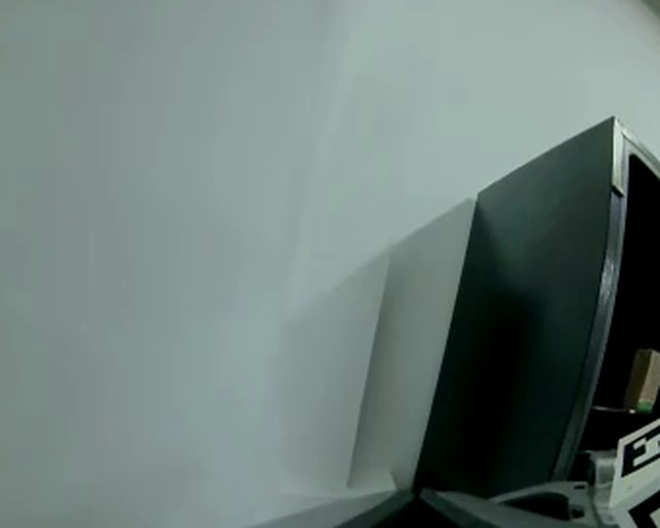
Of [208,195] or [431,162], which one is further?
[431,162]

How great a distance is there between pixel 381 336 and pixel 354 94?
0.465 m

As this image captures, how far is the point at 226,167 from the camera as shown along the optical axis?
50.0 cm

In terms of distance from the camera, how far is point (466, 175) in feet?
2.007

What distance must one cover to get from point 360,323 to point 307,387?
0.460 ft

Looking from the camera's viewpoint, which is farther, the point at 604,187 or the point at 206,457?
the point at 206,457

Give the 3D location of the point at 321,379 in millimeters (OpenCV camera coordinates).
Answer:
(-20, 189, 469)

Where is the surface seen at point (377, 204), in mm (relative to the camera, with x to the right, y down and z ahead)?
(80, -105, 522)

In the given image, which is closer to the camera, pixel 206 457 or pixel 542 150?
pixel 206 457

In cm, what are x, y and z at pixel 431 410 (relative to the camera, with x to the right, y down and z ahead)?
(20.7, 30.4, 53.2)

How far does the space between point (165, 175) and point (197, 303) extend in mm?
215

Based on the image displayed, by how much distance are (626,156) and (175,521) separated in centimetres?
91.6

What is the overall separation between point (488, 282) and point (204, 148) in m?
0.533

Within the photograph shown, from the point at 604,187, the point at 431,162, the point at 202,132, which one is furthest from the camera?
the point at 431,162

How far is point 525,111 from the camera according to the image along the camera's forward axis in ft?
2.115

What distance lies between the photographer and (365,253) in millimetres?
507

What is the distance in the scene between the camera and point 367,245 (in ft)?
1.674

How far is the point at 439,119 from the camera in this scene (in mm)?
622

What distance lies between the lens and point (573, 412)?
216mm

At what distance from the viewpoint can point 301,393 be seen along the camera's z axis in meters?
0.462

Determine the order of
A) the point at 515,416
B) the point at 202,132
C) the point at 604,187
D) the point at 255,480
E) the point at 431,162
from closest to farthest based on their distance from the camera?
the point at 604,187, the point at 515,416, the point at 255,480, the point at 202,132, the point at 431,162

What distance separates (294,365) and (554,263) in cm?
42.3

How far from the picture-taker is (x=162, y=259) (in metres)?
0.472
